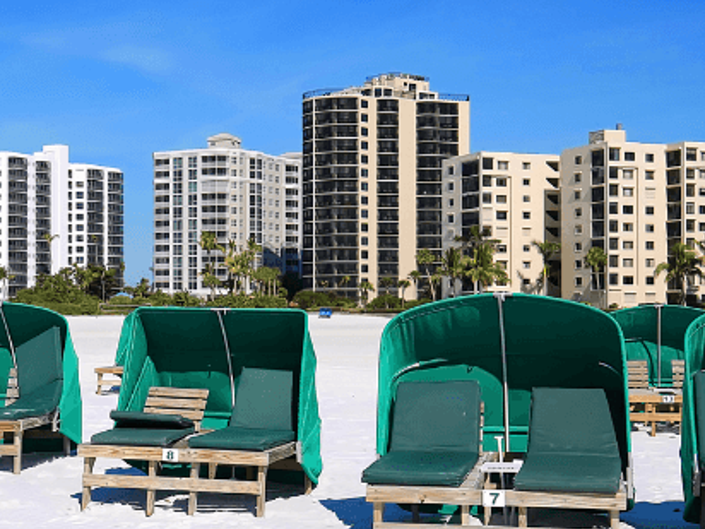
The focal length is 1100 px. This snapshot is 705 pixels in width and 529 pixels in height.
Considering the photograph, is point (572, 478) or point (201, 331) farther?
point (201, 331)

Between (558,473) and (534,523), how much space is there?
4.19 feet

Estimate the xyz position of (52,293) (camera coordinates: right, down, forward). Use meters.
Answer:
(-18.91, 1.83, 68.32)

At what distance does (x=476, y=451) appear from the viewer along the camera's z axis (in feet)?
30.9

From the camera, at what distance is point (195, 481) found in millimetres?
9915

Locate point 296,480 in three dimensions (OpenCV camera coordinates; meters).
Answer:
(-0.58, 2.24, 11.26)

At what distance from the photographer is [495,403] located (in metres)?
10.1

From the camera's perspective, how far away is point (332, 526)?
31.0 ft

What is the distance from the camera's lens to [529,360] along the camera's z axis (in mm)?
10083

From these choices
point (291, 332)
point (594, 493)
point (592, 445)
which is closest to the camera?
point (594, 493)

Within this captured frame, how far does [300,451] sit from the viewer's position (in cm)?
1068

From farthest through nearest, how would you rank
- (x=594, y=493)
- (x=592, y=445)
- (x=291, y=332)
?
(x=291, y=332)
(x=592, y=445)
(x=594, y=493)

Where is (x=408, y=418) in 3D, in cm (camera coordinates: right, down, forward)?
(49, 137, 973)

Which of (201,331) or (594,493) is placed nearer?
(594,493)

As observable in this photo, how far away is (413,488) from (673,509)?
3460 mm

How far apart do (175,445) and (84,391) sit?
38.2 feet

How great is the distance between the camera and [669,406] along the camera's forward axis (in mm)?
16093

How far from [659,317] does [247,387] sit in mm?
8699

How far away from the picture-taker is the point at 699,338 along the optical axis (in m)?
9.86

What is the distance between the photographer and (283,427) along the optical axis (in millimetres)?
11162

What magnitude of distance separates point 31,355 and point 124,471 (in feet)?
6.88

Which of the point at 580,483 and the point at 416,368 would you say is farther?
the point at 416,368

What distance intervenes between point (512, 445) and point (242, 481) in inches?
99.3
